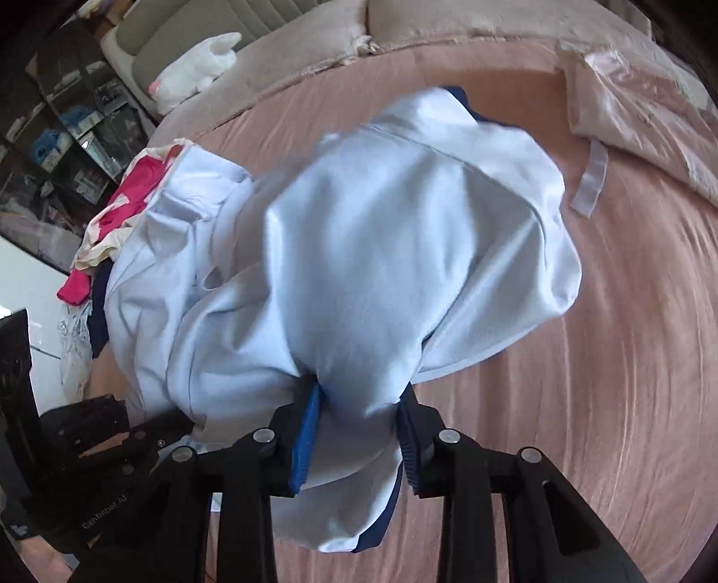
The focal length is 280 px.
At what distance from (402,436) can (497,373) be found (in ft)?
0.207

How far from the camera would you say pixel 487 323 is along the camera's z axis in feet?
0.301

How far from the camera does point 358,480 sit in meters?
0.097

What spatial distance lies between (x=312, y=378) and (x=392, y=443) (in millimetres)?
39

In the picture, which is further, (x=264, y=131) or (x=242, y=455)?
(x=264, y=131)

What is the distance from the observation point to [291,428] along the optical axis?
0.244 feet

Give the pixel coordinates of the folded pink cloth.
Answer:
(646, 117)

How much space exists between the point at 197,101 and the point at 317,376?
2.392 feet

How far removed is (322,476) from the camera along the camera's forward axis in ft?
0.312

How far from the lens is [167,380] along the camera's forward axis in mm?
110

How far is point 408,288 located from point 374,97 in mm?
267

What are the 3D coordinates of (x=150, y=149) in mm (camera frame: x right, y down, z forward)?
(-485, -374, 422)

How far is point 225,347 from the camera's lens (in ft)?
0.337

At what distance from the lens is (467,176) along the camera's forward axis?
9.6 centimetres

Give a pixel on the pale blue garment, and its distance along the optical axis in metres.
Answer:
[382, 250], 0.091 metres

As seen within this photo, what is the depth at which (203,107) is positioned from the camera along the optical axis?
0.405 m

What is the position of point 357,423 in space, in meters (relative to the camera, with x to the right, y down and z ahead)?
(0.000, 0.041, 0.095)

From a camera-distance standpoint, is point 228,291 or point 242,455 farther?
point 228,291

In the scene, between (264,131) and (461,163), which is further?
(264,131)
